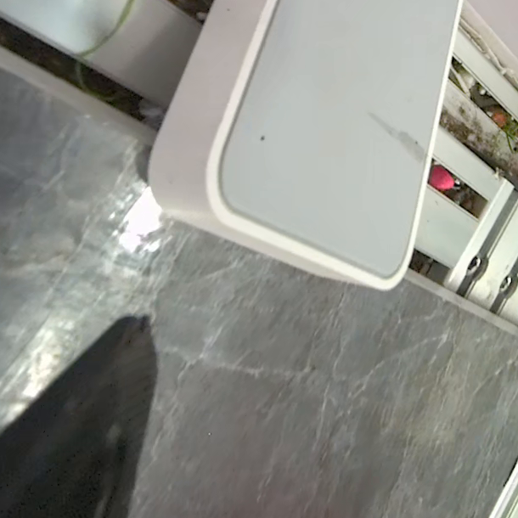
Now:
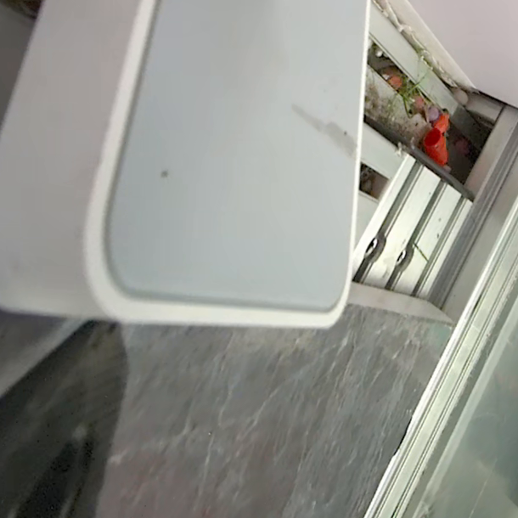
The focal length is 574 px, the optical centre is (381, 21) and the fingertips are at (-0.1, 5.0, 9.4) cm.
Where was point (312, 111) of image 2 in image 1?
[387, 120]
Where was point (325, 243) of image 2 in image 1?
[389, 222]
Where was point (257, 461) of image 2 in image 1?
[366, 427]
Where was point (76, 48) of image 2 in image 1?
[220, 47]
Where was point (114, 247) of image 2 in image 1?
[224, 177]
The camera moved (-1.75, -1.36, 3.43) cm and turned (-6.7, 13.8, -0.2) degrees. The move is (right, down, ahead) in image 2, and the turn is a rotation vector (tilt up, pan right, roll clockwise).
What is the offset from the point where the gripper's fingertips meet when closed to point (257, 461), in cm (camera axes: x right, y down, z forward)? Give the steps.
Same point in image 1: (366, 427)
Lens distortion: small
With the camera's turn undone = (366, 427) rotated by (6.7, -13.8, 0.2) degrees = (229, 345)
Parallax in y = 345 - 461 = -116 px
Pixels from centre = 345 - 21 = 324 px
Depth = (focal length * move down - pixels from centre * move ahead) / parallax = (574 * (-1.36) - 324 * 3.43) / (-116) = (-780.64 - 1111.32) / (-116) = -1891.96 / (-116) = 16.3 cm
Right of the camera: about -3.5 cm
Down from the camera: about 11.7 cm
From the fingertips = (right, down, depth) - fingertips = (-3.5, 11.7, 16.3) - (-0.1, 5.0, 9.4) = (-3.4, 6.7, 6.9) cm
Would the fingertips close on that exact spot? no
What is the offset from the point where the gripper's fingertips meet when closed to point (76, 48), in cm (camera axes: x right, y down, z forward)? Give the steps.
Same point in image 1: (220, 47)
Lens distortion: small
With the camera's turn undone = (220, 47) rotated by (6.7, -13.8, 0.2) degrees = (56, -22)
Parallax in y = -22 - 48 = -70 px
Pixels from centre = -22 - 21 = -43 px
Depth = (focal length * move down - pixels from centre * move ahead) / parallax = (574 * (-1.36) - (-43) * 3.43) / (-70) = (-780.64 - (-147.49)) / (-70) = -633.15 / (-70) = 9.0 cm
Right of the camera = (x - centre x) * depth / focal length = (76 - 381) * 9.0 / 574 = -4.8 cm
Down from the camera = (y - centre y) * depth / focal length = (48 - 21) * 9.0 / 574 = 0.4 cm
From the fingertips = (right, down, depth) - fingertips = (-4.8, 0.4, 9.0) - (-0.1, 5.0, 9.4) = (-4.7, -4.6, -0.4) cm
Would the fingertips close on that exact spot? no
